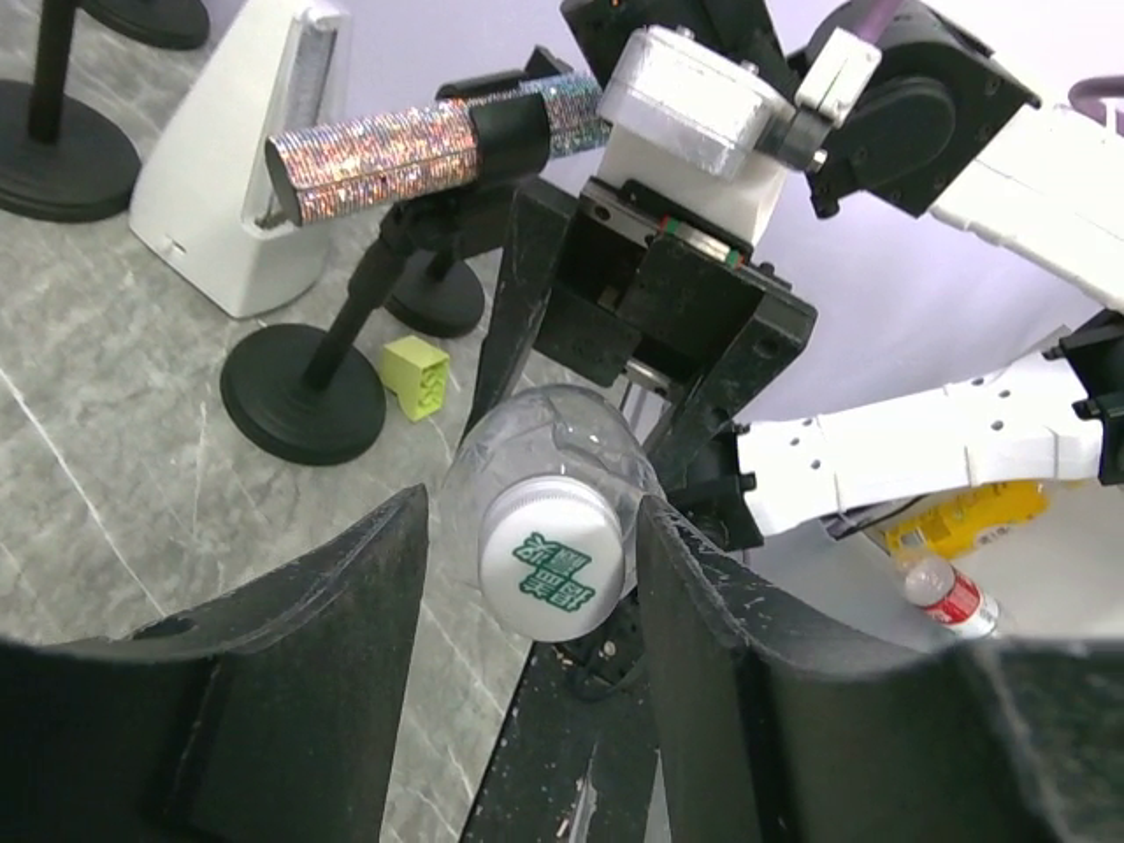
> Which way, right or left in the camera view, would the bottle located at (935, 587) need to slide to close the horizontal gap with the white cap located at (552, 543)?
left
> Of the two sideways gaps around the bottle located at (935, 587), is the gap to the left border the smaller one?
no
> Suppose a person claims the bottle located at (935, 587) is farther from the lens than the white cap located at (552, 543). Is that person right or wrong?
right
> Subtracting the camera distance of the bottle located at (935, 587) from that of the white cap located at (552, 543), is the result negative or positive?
negative
